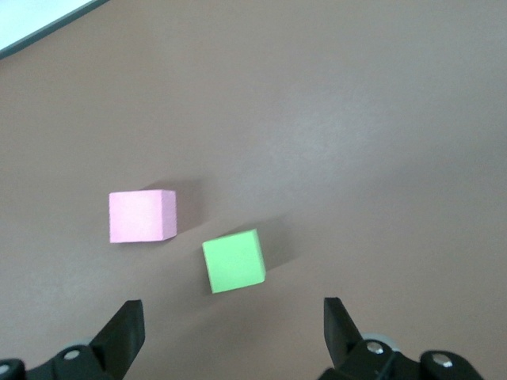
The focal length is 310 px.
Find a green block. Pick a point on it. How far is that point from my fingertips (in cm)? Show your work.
Where the fingertips would meet: at (235, 302), depth ≈ 16.4 cm
Green block: at (234, 261), depth ≈ 34.9 cm
Forward = object depth - fingertip depth = 34.9 - 16.4 = 18.5 cm
Right of the fingertips ≈ -1.2 cm
Down from the fingertips ≈ 2.0 cm
Distance = sqrt(forward^2 + right^2 + down^2) = sqrt(18.5^2 + (-1.2)^2 + 2.0^2) = 18.6 cm
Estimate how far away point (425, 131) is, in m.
0.404
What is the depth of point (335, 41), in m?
0.414
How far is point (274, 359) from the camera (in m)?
0.404
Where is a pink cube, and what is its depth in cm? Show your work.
Pixel: (141, 215)
Edges: (109, 217), (176, 214)
Span in the image = sqrt((176 - 109)^2 + (217 - 214)^2) = 67 px
Physical span ≈ 8.2 cm
Distance = focal length * physical span / span in the image = 310 * 8.2 / 67 = 37.9 cm
